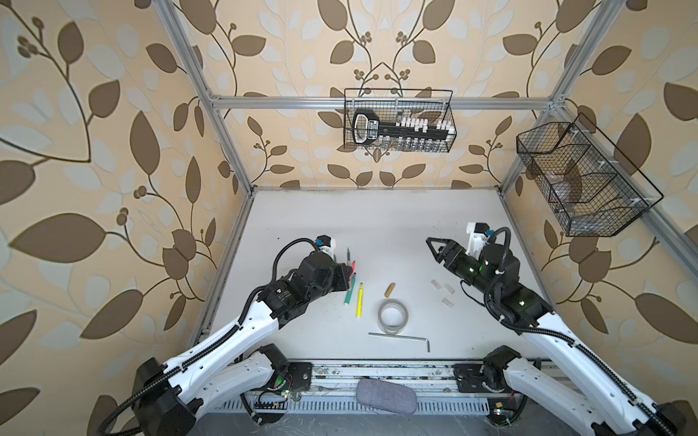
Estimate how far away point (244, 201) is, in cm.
125.1
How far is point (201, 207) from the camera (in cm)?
92.2
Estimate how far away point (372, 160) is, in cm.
114.7
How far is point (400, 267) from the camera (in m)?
0.974
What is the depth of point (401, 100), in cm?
91.7
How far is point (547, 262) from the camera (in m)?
0.980
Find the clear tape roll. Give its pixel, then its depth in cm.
(393, 316), 86.3 cm
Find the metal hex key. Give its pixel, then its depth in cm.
(402, 336), 82.3 cm
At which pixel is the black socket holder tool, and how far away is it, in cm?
(367, 129), 85.3 cm
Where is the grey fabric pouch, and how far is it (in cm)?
(382, 395), 69.4 cm
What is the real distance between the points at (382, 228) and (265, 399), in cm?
67.0
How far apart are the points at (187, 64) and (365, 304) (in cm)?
93.9
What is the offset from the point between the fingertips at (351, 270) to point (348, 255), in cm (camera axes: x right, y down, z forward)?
-1.1, -4.0, 1.5
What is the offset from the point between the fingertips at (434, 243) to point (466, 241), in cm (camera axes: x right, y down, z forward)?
5.5, -1.5, -8.3
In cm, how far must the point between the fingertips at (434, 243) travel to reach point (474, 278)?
15.8
